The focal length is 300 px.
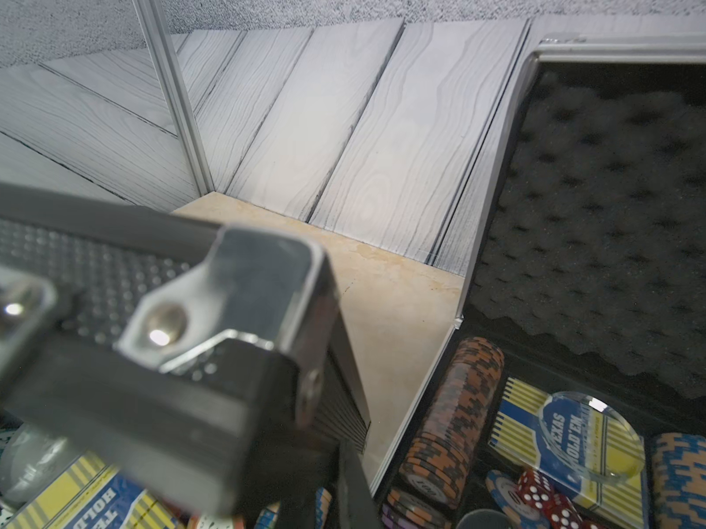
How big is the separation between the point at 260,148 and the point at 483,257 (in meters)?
0.422

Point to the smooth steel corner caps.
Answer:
(260, 275)

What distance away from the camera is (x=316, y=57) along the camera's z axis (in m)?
0.467

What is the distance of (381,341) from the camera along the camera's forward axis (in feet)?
1.008

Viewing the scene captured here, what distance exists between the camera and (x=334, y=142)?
1.529 ft

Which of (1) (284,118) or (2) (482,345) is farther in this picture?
(1) (284,118)

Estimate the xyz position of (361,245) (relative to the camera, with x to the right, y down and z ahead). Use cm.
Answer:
(1.0, -2.5, 44.3)

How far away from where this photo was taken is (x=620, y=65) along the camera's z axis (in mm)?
154

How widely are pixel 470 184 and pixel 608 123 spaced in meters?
0.226

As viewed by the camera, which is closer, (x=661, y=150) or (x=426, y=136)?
(x=661, y=150)

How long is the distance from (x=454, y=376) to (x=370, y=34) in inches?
17.63

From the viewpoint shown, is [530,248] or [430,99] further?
[430,99]

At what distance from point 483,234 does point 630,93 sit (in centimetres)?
10.2

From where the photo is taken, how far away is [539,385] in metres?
0.252

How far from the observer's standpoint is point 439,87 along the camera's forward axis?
0.410m

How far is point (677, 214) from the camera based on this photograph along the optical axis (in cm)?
17.4

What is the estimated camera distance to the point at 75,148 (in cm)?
41.9

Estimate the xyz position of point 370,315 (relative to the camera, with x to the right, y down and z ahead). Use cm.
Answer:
(1.8, 5.5, 33.4)
